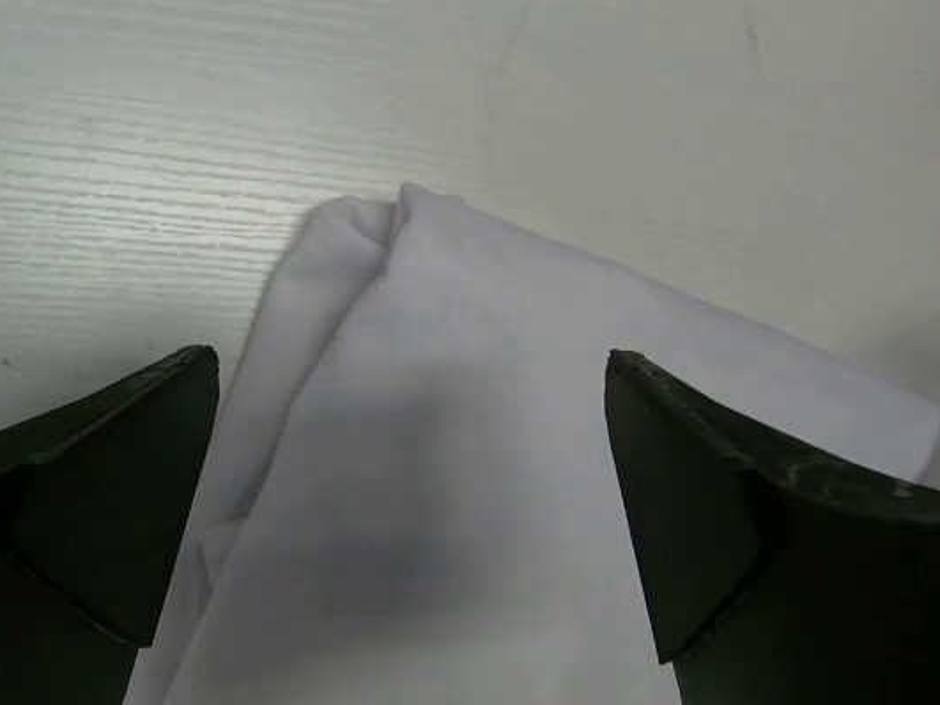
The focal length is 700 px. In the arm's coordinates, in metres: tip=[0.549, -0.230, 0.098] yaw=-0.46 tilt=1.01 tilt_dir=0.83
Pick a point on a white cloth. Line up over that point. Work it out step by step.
White cloth: at (471, 603)
Where the gripper would land: (322, 355)
Gap right in the image: about 0.053 m
Gap up in the image: about -0.084 m
Image right, in the arm's axes = (cos(yaw), sin(yaw)) = (cos(-0.46), sin(-0.46)) = (0.896, -0.444)
Image up, in the arm's axes = (-sin(yaw), cos(yaw)) = (0.444, 0.896)
Move = gap right * image right + gap up * image up = 0.053 * (0.896, -0.444) + (-0.084) * (0.444, 0.896) = (0.010, -0.099) m
Goal = tip + move = (0.549, -0.230) + (0.010, -0.099) = (0.559, -0.329) m
Length of the move = sqrt(0.010^2 + (-0.099)^2) = 0.100 m
Lined up to begin with (within 0.02 m)? 0.100 >= 0.02, so no
